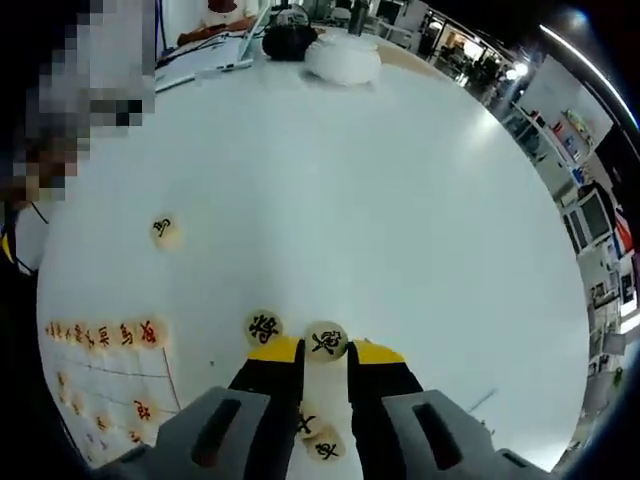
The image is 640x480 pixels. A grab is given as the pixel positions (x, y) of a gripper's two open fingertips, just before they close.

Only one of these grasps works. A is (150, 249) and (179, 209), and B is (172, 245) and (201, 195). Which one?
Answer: A

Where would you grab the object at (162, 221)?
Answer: [[152, 212], [178, 249]]

